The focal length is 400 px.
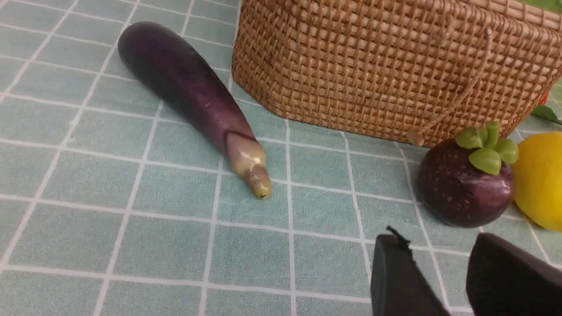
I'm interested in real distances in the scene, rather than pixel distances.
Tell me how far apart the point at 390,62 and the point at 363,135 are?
80mm

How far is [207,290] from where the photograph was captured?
8.43 inches

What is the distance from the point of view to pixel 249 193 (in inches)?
10.70

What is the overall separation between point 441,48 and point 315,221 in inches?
5.95

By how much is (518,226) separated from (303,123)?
19.5 centimetres

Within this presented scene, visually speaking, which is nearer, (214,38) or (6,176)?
(6,176)

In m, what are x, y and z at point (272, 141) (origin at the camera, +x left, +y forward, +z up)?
(0.009, 0.317, 0.017)

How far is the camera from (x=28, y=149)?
0.817 feet

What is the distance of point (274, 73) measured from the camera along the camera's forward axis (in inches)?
12.20

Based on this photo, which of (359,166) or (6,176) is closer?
(6,176)

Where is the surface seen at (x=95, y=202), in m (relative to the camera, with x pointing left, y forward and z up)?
(0.111, 0.235, -0.024)

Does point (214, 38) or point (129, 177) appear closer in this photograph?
point (129, 177)

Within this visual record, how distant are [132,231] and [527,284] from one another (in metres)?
0.20

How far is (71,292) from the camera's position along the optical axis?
195 millimetres

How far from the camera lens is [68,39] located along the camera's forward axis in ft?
1.14

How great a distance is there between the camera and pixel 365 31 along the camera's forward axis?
275 millimetres

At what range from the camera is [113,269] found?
0.21 m
